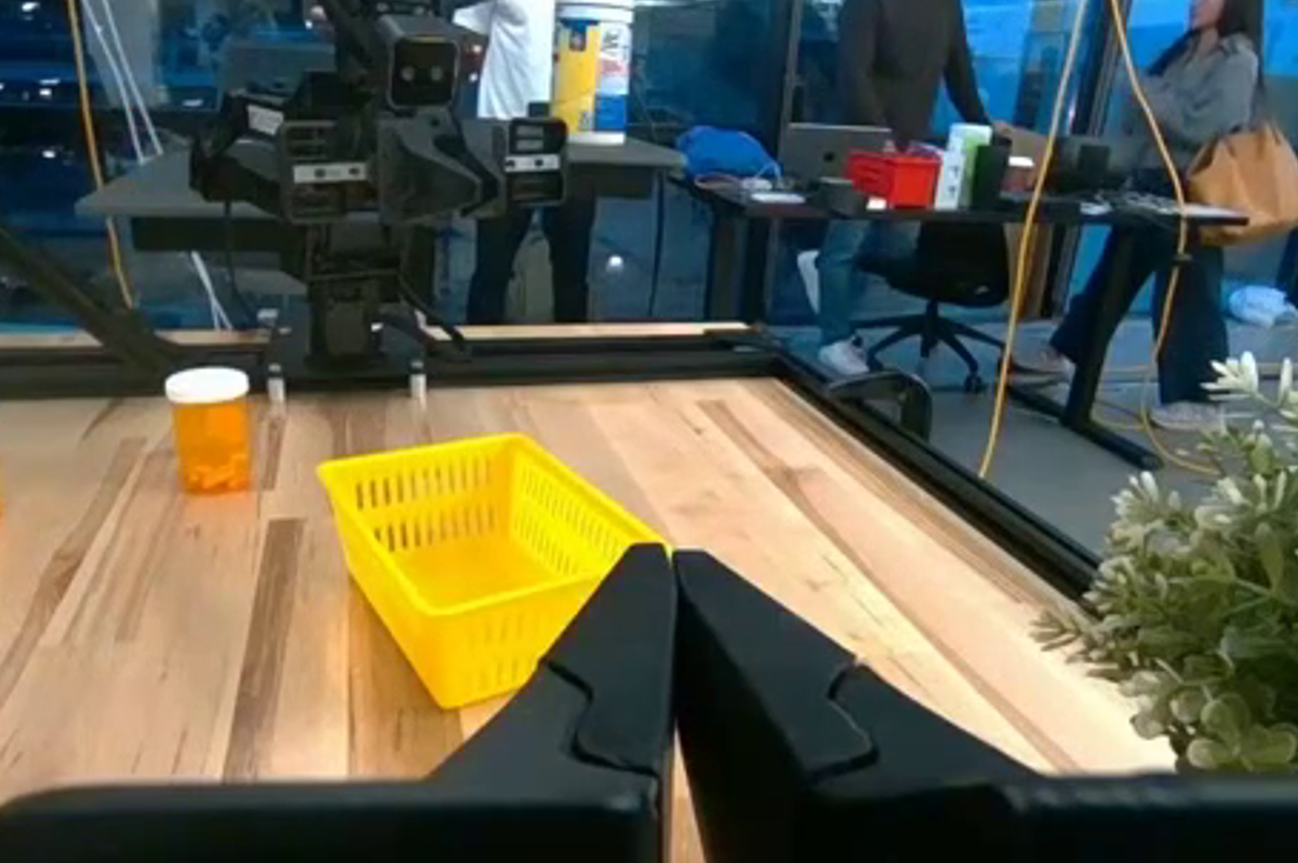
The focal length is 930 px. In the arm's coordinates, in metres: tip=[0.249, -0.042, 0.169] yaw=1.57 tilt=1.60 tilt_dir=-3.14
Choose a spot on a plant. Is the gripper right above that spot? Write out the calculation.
Plant: pixel (1285, 621)
Where the gripper would land: below the picture
Gap right in the picture ≈ 0.123 m
Gap up in the picture ≈ 0.059 m
Picture right, in the arm's axes = (cos(yaw), sin(yaw)) = (cos(1.57), sin(1.57)) = (0.001, 1.000)
Picture up, in the arm's axes = (-sin(yaw), cos(yaw)) = (-1.000, 0.001)
Move = gap right · picture right + gap up · picture up = 0.123 · (0.001, 1.000) + 0.059 · (-1.000, 0.001) = (-0.059, 0.123) m
Goal = tip + move = (0.249, -0.042) + (-0.059, 0.123) = (0.190, 0.081) m
Length of the move = √((-0.059)² + 0.123²) = 0.136 m
Lined up (within 0.02 m)? 0.136 ≥ 0.02, so no
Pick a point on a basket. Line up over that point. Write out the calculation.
Basket: pixel (484, 538)
Where the gripper would land: below the picture
Gap right in the picture ≈ -0.067 m
Gap up in the picture ≈ 0.356 m
Picture right, in the arm's axes = (cos(yaw), sin(yaw)) = (cos(1.57), sin(1.57)) = (0.001, 1.000)
Picture up, in the arm's axes = (-sin(yaw), cos(yaw)) = (-1.000, 0.001)
Move = gap right · picture right + gap up · picture up = -0.067 · (0.001, 1.000) + 0.356 · (-1.000, 0.001) = (-0.356, -0.067) m
Goal = tip + move = (0.249, -0.042) + (-0.356, -0.067) = (-0.107, -0.109) m
Length of the move = √((-0.356)² + (-0.067)²) = 0.362 m
Already lined up (within 0.02 m)? 0.362 ≥ 0.02, so no
